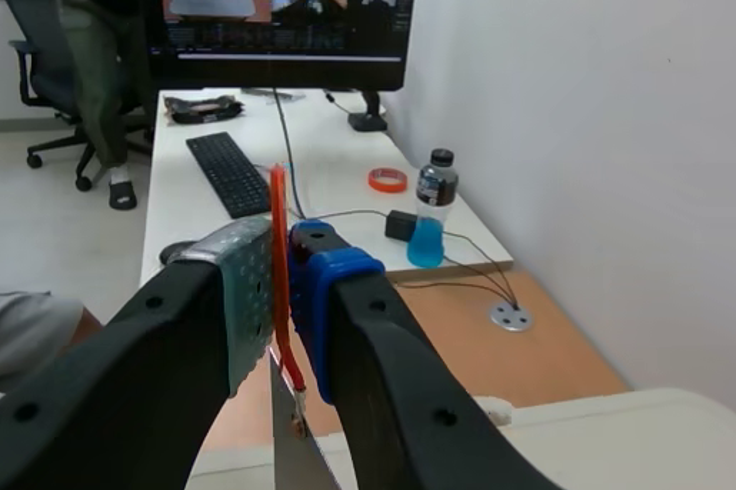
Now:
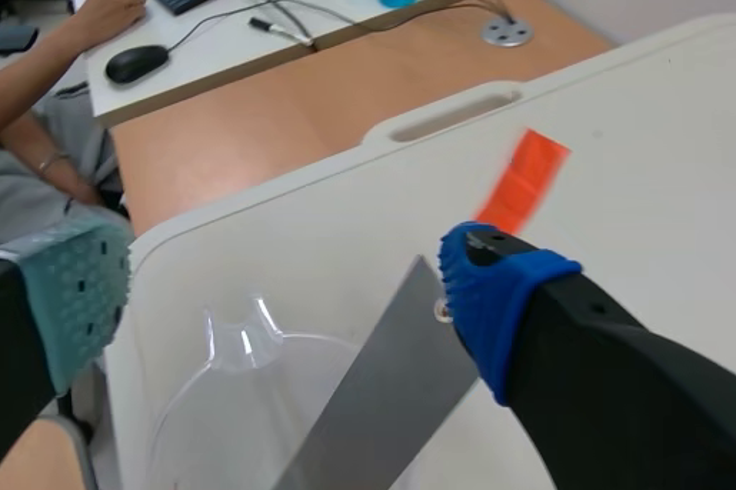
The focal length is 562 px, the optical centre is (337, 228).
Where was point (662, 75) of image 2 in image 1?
[629, 432]
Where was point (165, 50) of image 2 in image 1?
hidden
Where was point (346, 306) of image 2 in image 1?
out of view
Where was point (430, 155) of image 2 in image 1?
hidden
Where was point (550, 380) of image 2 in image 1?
on the gripper
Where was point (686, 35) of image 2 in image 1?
[653, 400]
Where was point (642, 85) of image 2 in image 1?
[612, 437]
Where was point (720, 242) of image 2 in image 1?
out of view
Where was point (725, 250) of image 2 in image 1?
out of view
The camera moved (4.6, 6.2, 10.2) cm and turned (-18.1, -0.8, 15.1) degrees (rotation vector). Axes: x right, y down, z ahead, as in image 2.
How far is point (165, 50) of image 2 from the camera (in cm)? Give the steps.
Match in image 1: hidden, so can't triangulate
Depth ≈ 88.5 cm
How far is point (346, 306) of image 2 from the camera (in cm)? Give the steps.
Match in image 1: out of view, so can't triangulate
Depth ≈ 32.7 cm
